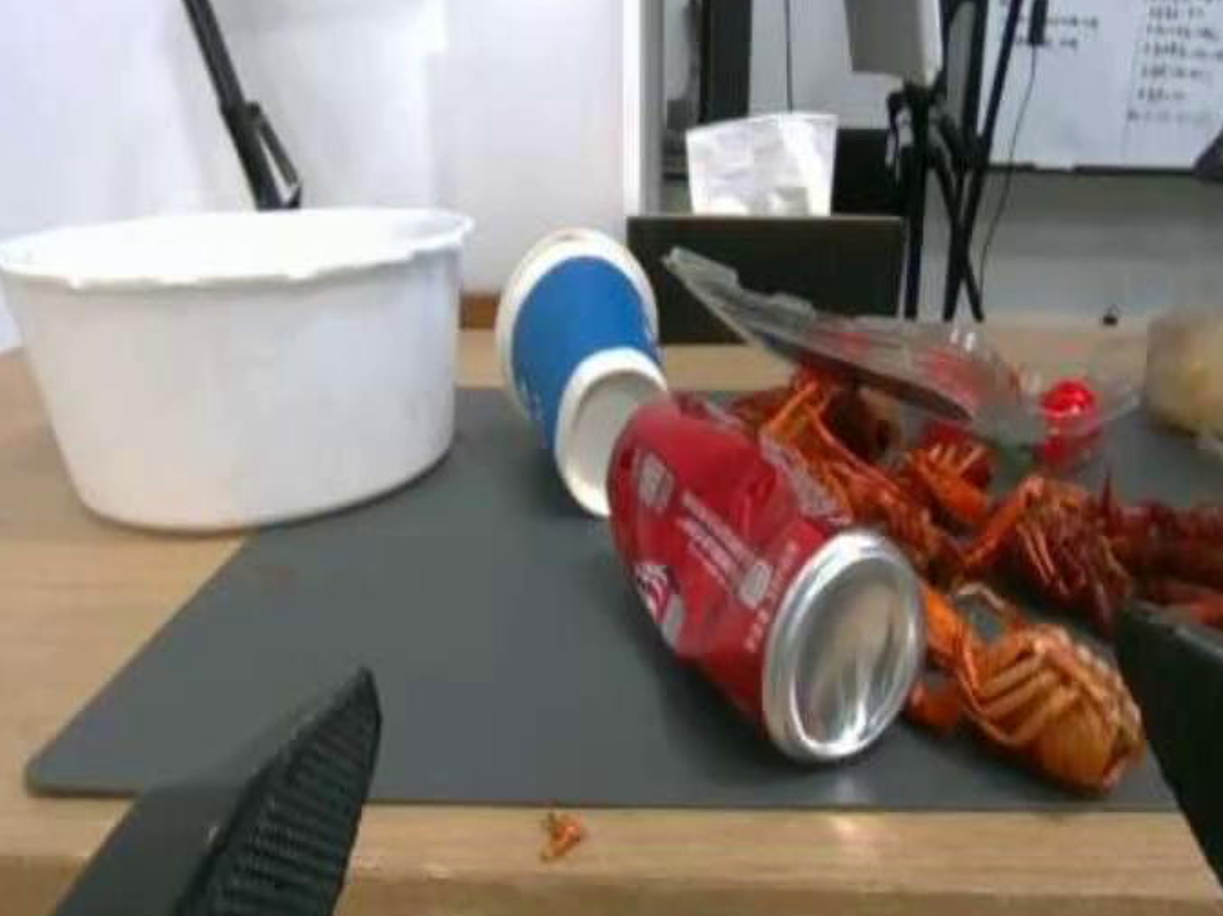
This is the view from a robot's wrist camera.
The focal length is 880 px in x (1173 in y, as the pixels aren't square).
Please estimate the real-world length of the can at pixel 785,600, taking its longest visible dimension. Answer in centimeters. A rough figure will do.

14 centimeters

How far into the scene is the can at pixel 785,600, counting from the camera in centimeters? A rough figure will do.

24 centimeters

